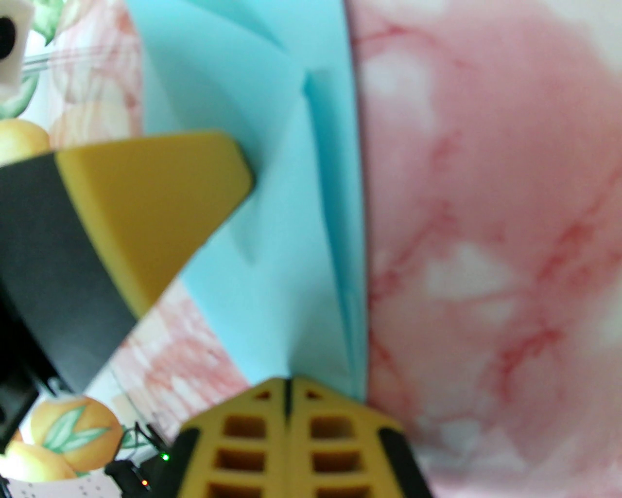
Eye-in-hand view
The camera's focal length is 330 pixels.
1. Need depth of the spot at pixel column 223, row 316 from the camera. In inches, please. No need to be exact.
About 4 inches
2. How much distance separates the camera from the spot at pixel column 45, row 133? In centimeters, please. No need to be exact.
About 49 centimeters
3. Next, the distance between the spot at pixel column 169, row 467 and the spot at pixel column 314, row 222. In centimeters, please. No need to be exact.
About 6 centimeters
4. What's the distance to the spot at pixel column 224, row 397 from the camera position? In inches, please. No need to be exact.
About 5 inches
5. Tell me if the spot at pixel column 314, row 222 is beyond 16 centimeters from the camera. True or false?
False
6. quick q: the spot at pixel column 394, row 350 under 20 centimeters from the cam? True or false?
True
